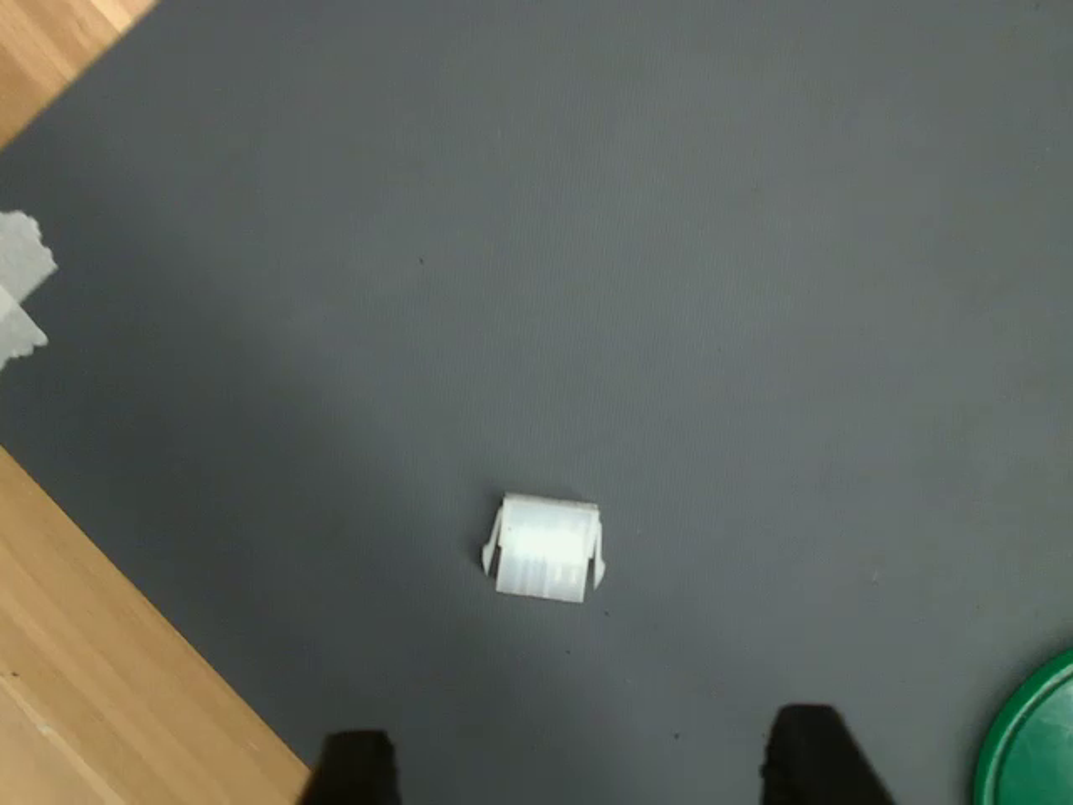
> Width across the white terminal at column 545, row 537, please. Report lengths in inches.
1.2 in.
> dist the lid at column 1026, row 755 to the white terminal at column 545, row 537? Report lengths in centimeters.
14.2 cm.
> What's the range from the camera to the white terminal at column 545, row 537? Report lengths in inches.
10.2 in.
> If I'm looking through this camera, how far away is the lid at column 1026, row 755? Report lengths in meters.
0.274 m.
